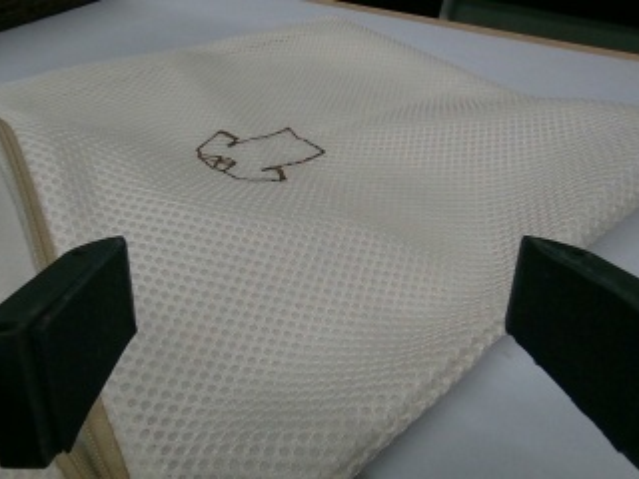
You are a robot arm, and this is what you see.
Please identify which of the small brown outline logo at x=258, y=154 and the bag at x=338, y=260 is nearest the camera. Tell me briefly.
The bag, I think.

Given 400 millimetres, is the tan zipper at x=22, y=188 nearer the camera than that? Reply YES or NO.
YES

please estimate depth for the spot at pixel x=176, y=208
[mm] Tell me briefly.
178 millimetres from the camera.

Which is farther out, the spot at pixel x=470, y=108 or the spot at pixel x=14, y=250? Answer in a sentence.
The spot at pixel x=470, y=108 is more distant.

For this photo, is the spot at pixel x=22, y=398 or the spot at pixel x=572, y=34 closer to the camera? Tell me briefly.
Closer: the spot at pixel x=22, y=398

Of the spot at pixel x=408, y=338 and the spot at pixel x=610, y=394, which lies nearer to the camera? Answer in a sentence.
It's the spot at pixel x=610, y=394.

Estimate how far the bag at x=338, y=260 lies from the tan zipper at x=22, y=188 in the physical scene. [mm] Tell me briefly.
Around 130 millimetres.

